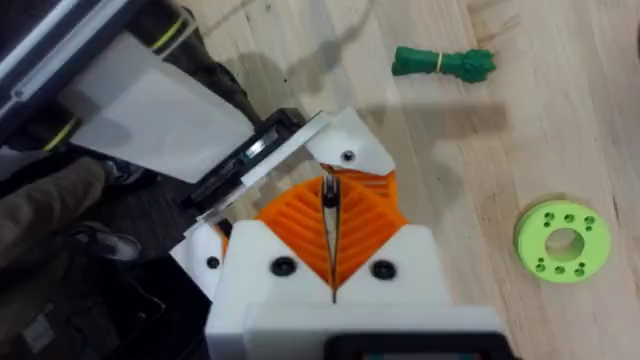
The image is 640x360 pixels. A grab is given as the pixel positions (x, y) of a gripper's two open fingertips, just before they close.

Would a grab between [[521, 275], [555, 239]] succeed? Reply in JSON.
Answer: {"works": true}

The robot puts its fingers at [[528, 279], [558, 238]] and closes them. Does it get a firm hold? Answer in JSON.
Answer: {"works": true}

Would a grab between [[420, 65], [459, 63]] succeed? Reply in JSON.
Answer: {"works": false, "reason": "too_narrow"}

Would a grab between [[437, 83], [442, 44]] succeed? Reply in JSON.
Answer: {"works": true}

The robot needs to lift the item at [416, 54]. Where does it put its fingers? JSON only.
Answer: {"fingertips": [[438, 84], [442, 44]]}

